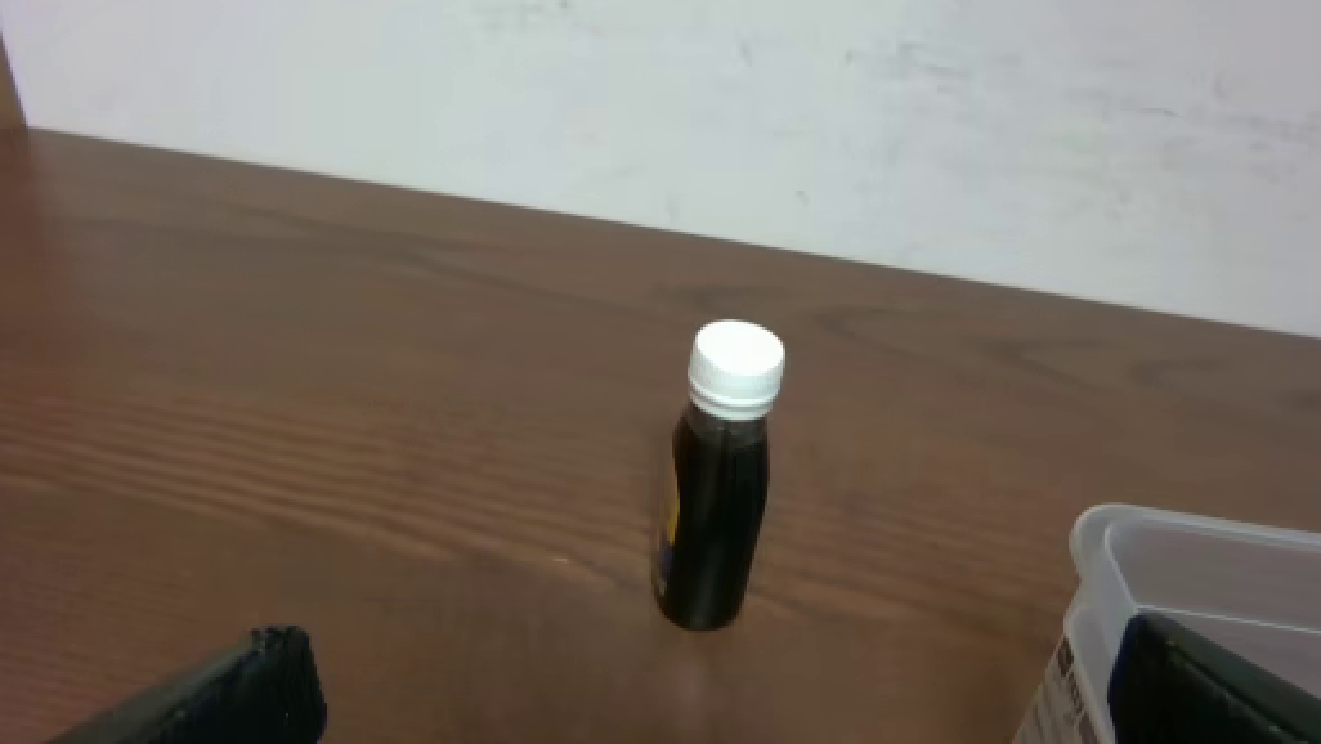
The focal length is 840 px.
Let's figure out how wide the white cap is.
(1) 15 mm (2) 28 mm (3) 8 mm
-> (2)
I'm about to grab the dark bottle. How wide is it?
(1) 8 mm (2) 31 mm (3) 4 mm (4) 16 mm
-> (2)
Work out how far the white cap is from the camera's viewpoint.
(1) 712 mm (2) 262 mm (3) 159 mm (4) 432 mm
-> (2)
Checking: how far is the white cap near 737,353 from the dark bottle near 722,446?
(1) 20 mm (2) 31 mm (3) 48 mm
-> (2)
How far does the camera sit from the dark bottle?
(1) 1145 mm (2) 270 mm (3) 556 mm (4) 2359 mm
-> (2)
